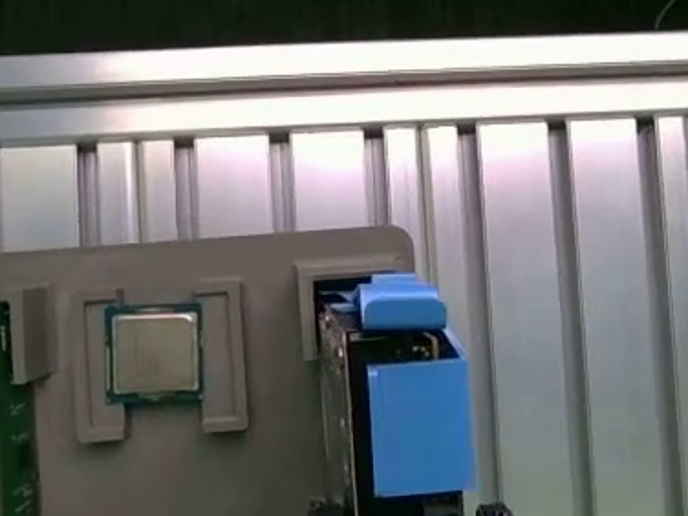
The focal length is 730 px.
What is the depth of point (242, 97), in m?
0.305
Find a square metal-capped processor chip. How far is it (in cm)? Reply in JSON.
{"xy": [152, 341], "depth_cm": 27.5}
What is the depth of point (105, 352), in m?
0.277
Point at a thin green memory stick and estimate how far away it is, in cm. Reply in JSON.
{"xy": [13, 397], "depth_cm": 26.7}
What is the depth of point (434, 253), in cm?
30.5
